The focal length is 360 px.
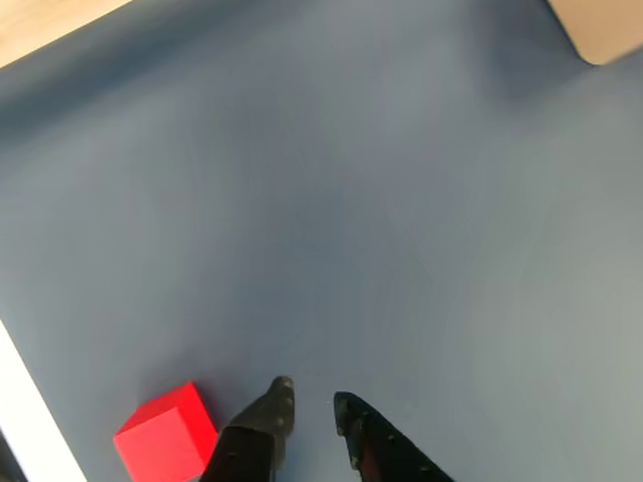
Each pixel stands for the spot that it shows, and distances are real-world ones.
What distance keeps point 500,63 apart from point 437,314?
12.4 cm

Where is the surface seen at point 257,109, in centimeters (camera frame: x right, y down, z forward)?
(-3.2, -6.3, 17.4)

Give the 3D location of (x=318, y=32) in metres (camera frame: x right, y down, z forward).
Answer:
(-0.003, -0.096, 0.174)

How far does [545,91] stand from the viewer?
0.193m

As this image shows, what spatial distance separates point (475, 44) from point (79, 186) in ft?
0.660

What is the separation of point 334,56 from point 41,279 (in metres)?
0.182

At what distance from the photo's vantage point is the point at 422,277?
195mm

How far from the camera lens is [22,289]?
0.530 ft

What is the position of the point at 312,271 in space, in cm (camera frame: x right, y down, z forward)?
(-0.5, 1.7, 18.7)

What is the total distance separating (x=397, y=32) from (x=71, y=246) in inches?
7.44

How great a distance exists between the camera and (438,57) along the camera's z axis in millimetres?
183

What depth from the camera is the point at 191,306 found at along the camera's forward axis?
178 millimetres

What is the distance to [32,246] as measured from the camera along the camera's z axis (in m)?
0.162

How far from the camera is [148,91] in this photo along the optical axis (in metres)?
0.165

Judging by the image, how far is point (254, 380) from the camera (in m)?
0.184

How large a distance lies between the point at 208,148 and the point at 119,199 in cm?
5.2

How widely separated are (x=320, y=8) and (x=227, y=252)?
4.80 inches

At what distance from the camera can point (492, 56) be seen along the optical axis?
0.187m
